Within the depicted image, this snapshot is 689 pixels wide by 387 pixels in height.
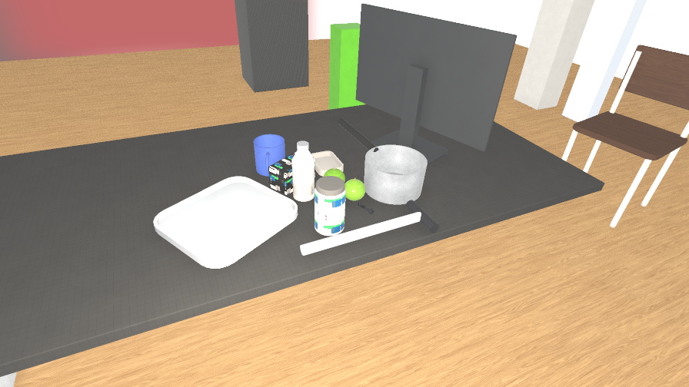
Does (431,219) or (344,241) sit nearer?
(344,241)

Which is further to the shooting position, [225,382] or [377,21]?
[225,382]

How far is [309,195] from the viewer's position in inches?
41.64

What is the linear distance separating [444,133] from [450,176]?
13.7 centimetres

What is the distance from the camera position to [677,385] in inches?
56.55

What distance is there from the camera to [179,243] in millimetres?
881

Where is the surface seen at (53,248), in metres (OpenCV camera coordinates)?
(-0.647, 0.122, 0.878)

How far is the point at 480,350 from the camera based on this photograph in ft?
4.99

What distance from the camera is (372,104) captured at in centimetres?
138.0

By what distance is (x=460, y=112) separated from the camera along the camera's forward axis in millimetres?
1145

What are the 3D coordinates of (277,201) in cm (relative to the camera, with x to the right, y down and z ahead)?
(-18.0, 2.2, 105.3)

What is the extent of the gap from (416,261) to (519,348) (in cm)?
57.4

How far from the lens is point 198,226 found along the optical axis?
3.129 feet

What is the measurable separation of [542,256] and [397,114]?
1.20 metres

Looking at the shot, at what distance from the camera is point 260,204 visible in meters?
1.04

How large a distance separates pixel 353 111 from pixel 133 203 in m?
0.88

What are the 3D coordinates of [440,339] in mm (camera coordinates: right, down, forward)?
(377, 577, 1554)

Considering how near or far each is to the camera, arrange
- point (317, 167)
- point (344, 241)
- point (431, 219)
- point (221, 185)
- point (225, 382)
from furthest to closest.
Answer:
point (225, 382) → point (317, 167) → point (221, 185) → point (431, 219) → point (344, 241)

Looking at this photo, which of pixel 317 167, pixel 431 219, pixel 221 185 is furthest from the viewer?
pixel 317 167

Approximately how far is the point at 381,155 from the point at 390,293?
31.70 inches

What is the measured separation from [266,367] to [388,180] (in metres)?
0.87

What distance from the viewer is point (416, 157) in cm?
113.3
